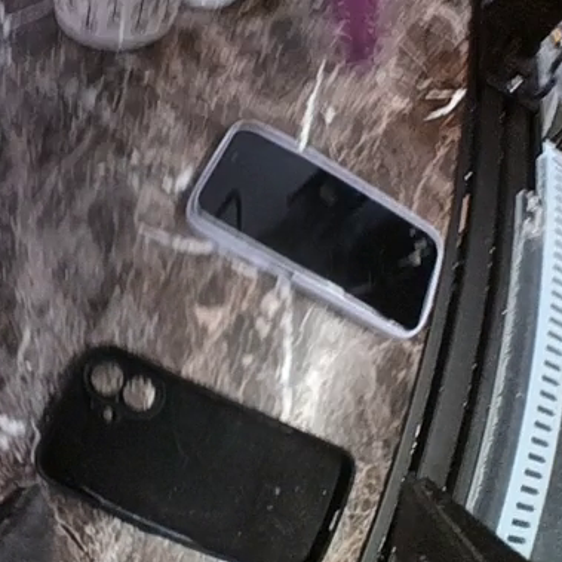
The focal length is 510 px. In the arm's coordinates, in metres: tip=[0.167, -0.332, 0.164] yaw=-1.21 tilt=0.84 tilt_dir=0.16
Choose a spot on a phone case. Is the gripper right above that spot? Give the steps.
Phone case: at (206, 473)
Going straight down, the gripper lands at: (156, 476)
Gap right in the image ~ 0.025 m
Gap up in the image ~ 0.002 m
Image right, in the arm's axes = (cos(yaw), sin(yaw)) = (cos(-1.21), sin(-1.21)) = (0.353, -0.936)
Image up, in the arm's axes = (-sin(yaw), cos(yaw)) = (0.936, 0.353)
Move = gap right * image right + gap up * image up = 0.025 * (0.353, -0.936) + 0.002 * (0.936, 0.353) = (0.011, -0.023) m
Target = tip + move = (0.167, -0.332) + (0.011, -0.023) = (0.178, -0.355) m
Distance to move = sqrt(0.011**2 + (-0.023)**2) = 0.025 m
Lined up (within 0.02 m)? 0.025 >= 0.02, so no
